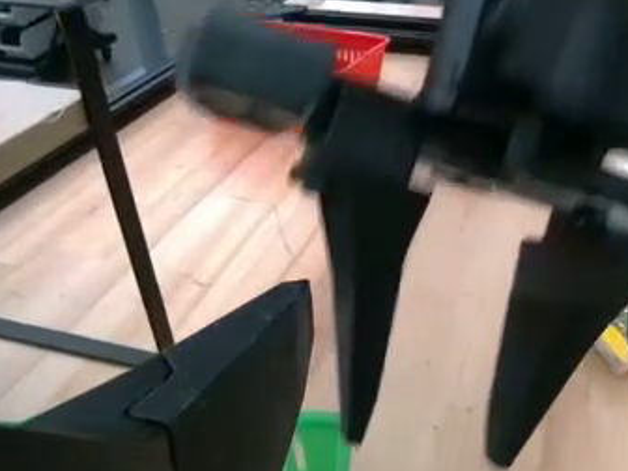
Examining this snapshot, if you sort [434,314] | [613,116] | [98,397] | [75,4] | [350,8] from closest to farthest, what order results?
[98,397] → [613,116] → [75,4] → [434,314] → [350,8]

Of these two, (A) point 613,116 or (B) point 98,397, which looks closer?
(B) point 98,397

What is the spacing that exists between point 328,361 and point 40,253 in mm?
217

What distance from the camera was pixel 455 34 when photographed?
15.5 centimetres

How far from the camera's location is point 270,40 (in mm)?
135

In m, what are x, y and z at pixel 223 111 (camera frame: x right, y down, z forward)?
(-0.019, -0.028, 0.139)

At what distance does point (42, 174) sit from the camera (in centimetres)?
49.9

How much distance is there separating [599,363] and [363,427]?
181mm

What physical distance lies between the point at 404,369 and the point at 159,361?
0.788ft

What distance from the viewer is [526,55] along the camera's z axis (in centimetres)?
13.7

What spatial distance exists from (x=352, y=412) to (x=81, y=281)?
0.905 ft

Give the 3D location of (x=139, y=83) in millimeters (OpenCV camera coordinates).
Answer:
(-159, -143, 593)

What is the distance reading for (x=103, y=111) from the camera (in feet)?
0.824

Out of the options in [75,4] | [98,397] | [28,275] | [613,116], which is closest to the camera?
[98,397]

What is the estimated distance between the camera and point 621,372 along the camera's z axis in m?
0.281

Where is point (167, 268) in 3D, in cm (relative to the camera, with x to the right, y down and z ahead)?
(-8.8, 2.0, 39.7)

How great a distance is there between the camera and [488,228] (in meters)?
0.390

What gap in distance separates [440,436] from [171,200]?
10.76 inches

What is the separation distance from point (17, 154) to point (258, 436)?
0.178 meters

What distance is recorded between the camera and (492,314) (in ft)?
1.071

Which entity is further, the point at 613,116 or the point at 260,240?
the point at 260,240

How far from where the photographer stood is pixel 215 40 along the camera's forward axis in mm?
134

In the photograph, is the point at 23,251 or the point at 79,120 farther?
the point at 23,251
